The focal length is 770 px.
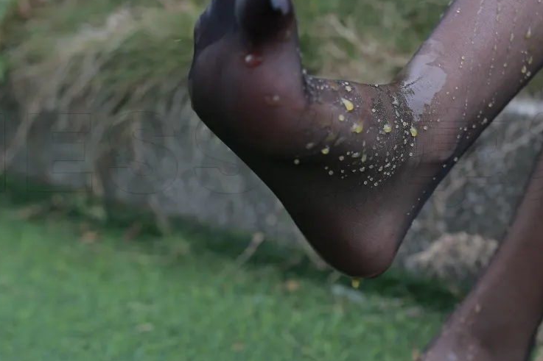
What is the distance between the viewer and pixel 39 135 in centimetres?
167

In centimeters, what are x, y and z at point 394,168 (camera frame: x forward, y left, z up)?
(59, -10, 1)

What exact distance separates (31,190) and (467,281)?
98 cm

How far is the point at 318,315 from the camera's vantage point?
46.7 inches

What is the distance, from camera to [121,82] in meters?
1.51

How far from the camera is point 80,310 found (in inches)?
47.3

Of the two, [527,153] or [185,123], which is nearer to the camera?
[527,153]

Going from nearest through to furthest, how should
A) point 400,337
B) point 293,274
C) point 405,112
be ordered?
point 405,112
point 400,337
point 293,274

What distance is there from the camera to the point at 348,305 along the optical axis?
48.2 inches

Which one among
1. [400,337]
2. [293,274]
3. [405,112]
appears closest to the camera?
[405,112]

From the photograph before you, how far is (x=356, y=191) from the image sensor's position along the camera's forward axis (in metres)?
0.59

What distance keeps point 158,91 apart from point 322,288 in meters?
0.50

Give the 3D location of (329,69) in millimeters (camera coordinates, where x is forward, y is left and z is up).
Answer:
(1382, -105, 200)

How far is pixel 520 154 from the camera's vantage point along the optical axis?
1.15 m

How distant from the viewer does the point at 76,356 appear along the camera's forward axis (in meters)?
1.05

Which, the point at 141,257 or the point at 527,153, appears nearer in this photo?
the point at 527,153

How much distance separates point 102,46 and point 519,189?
33.9 inches

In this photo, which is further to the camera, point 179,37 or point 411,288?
point 179,37

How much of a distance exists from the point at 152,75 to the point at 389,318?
66 centimetres

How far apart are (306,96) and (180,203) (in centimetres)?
101

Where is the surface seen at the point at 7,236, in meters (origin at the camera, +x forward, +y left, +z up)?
(1.50, 0.51, -0.11)

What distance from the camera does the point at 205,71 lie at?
507 millimetres

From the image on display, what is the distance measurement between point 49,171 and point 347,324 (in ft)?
2.66
